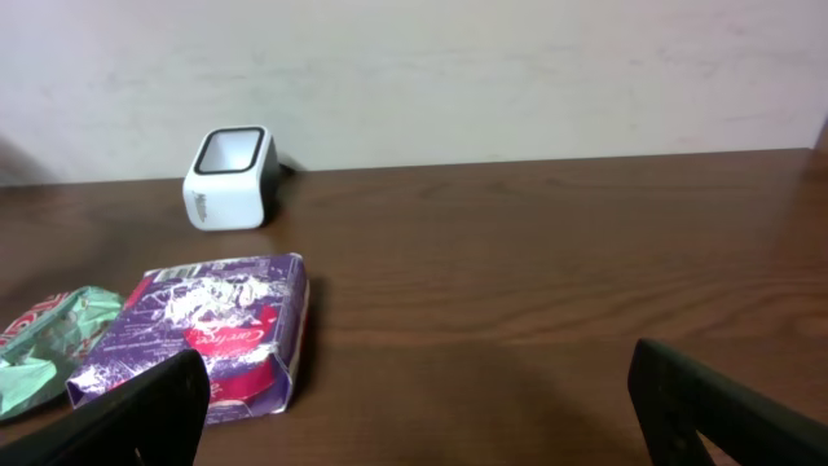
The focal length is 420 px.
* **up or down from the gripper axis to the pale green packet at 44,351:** down
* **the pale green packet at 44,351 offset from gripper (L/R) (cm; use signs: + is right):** -25.0
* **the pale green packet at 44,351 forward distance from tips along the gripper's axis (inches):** 5.9
